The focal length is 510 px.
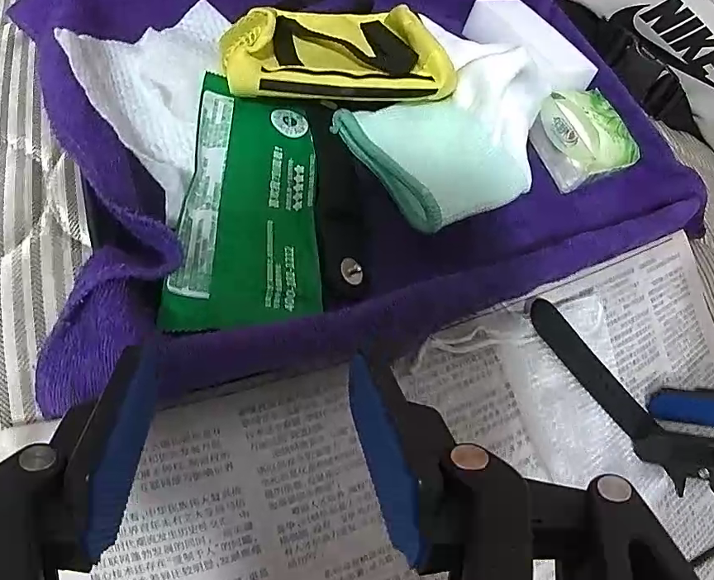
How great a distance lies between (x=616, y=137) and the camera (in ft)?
0.850

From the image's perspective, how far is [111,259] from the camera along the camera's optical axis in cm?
12.6

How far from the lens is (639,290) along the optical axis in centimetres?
25.1

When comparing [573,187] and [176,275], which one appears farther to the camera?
[573,187]

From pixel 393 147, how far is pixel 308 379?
0.322 feet

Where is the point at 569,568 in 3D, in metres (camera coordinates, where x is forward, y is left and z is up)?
(0.075, -0.040, -0.049)

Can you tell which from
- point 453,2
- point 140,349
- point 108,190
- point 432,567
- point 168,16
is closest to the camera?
point 432,567

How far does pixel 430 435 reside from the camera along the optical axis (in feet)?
0.302

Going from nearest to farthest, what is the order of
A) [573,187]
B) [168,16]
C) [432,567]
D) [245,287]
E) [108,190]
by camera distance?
[432,567] < [108,190] < [245,287] < [168,16] < [573,187]

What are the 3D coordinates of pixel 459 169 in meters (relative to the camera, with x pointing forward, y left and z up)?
(0.203, -0.043, 0.048)

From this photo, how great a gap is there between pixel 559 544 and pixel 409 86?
0.592ft

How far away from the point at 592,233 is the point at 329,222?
0.380 ft

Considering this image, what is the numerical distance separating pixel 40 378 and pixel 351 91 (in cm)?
15.7

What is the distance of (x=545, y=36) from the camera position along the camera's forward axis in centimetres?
28.2

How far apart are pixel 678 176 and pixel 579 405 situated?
0.555ft

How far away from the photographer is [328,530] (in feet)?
0.492

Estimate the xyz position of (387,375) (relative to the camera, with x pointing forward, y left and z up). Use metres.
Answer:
(0.110, -0.007, -0.019)

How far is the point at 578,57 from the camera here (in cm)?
28.2

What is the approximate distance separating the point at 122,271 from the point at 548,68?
261 mm

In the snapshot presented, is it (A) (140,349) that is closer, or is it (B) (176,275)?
(A) (140,349)

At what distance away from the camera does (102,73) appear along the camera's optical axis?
0.542ft

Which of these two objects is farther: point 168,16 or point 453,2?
point 453,2

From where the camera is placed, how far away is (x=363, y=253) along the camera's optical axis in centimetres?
19.3
